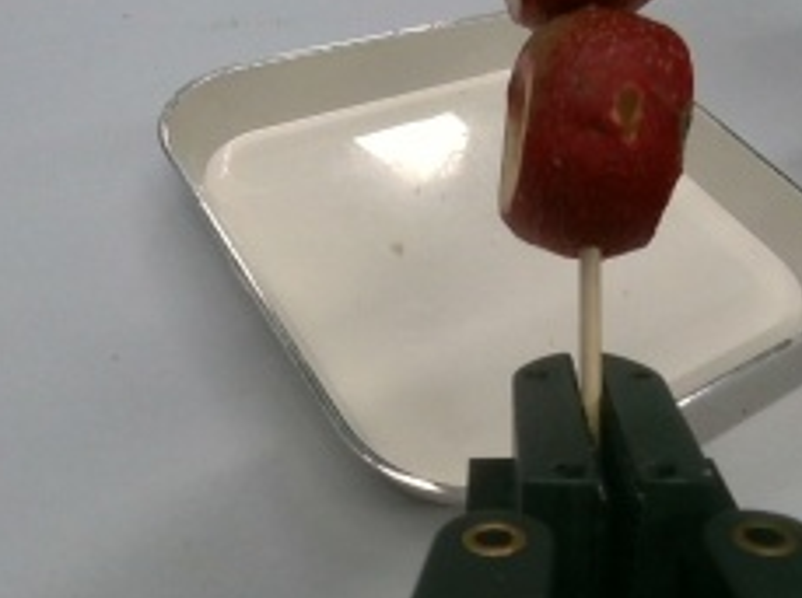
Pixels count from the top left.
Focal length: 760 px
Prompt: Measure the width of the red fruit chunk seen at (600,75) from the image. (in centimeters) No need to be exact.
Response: 2 centimeters

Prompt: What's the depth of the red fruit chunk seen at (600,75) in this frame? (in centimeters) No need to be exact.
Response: 7 centimeters

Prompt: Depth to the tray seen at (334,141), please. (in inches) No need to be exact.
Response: 9 inches

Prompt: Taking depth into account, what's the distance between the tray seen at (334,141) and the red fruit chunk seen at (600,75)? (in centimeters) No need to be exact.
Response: 17 centimeters

